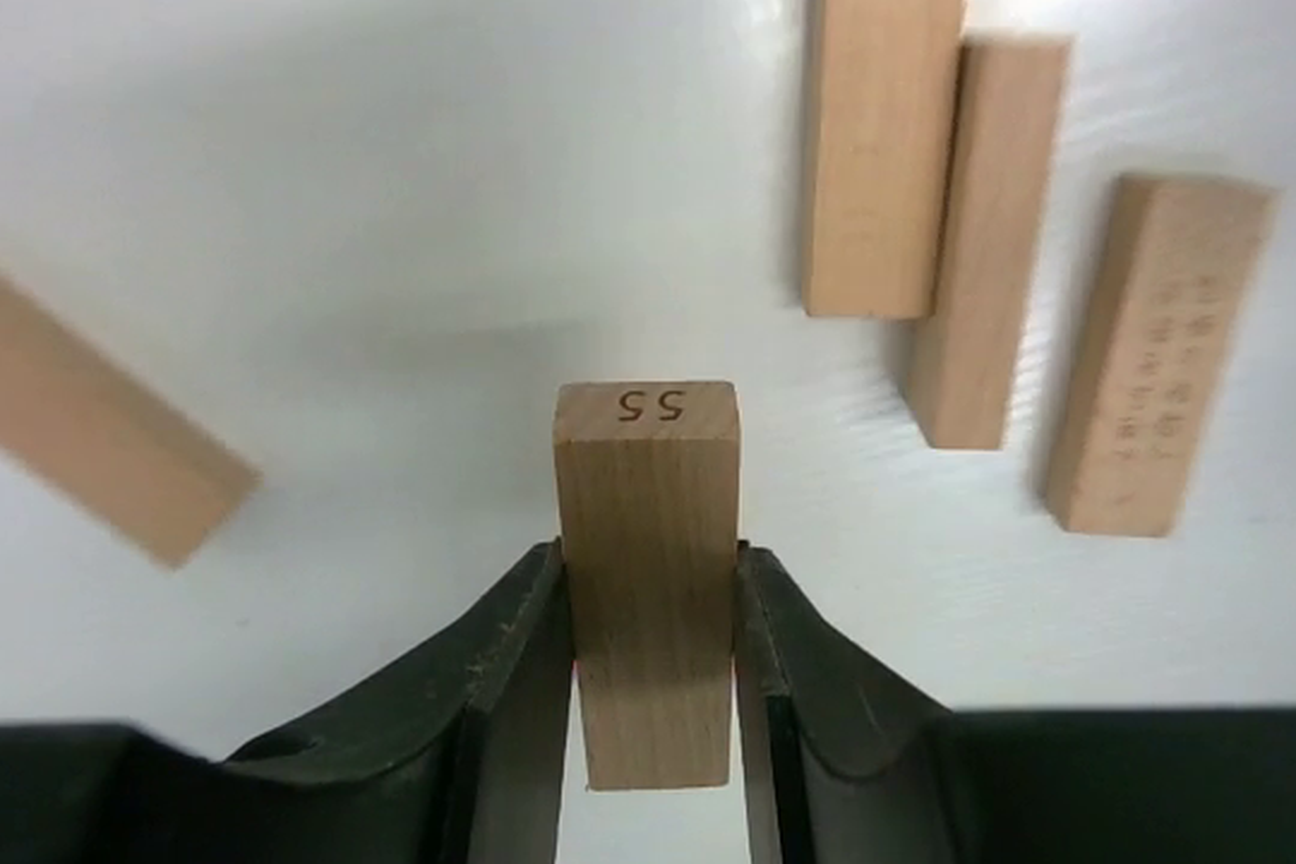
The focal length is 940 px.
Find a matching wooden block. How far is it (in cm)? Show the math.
Location: (1014, 75)
Endpoints: (948, 447), (1019, 38)
Span in pixels = √((1019 − 948)² + (447 − 38)²) = 415 px
Physical span ≈ 7.3 cm
Distance from the camera = focal length × physical span / span in pixels = 940 × 7.3 / 415 = 16.5 cm
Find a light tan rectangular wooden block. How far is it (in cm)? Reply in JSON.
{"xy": [646, 454], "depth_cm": 12.0}
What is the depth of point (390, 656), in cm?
22.9
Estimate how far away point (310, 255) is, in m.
0.189
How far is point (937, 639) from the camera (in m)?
0.228
